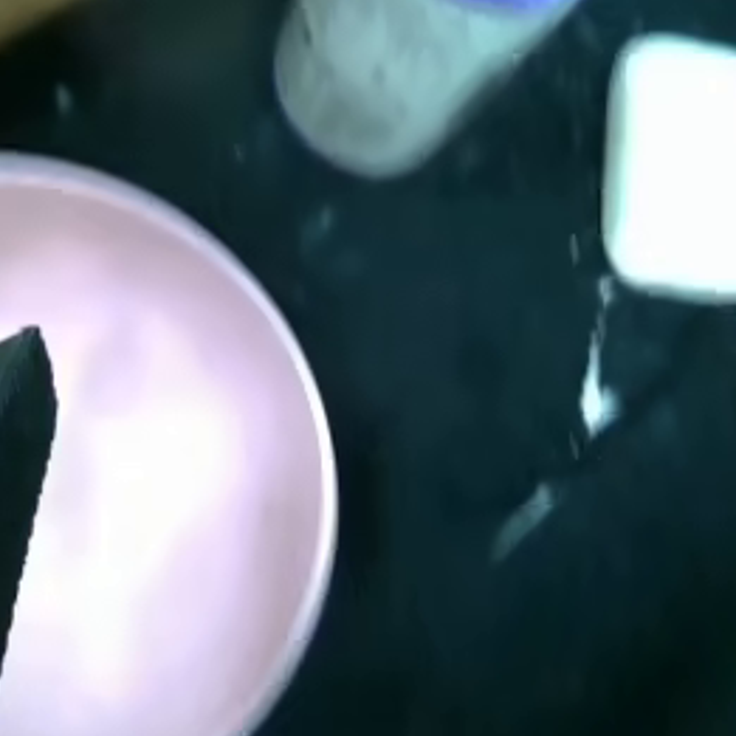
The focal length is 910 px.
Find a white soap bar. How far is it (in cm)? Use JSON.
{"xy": [692, 187], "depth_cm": 31.1}
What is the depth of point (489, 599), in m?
0.293
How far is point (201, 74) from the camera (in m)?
0.299
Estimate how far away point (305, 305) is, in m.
0.294
